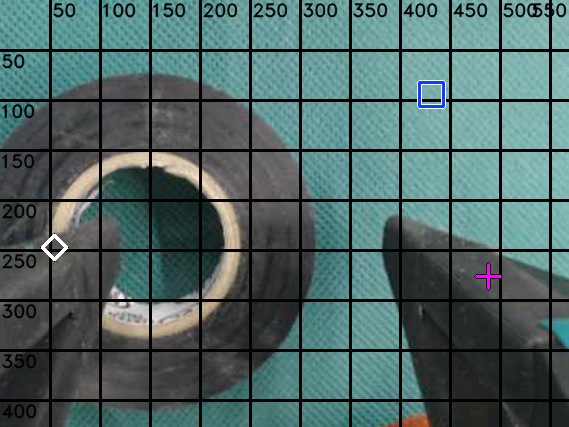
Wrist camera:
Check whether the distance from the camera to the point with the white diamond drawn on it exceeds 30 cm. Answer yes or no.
No.
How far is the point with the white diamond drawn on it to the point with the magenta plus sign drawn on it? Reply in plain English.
The distance of the point with the white diamond drawn on it from the point with the magenta plus sign drawn on it is about 6.8 cm.
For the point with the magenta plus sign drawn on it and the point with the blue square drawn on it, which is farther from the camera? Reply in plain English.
Seen from the camera, of the point with the magenta plus sign drawn on it and the point with the blue square drawn on it the further one is the point with the blue square drawn on it.
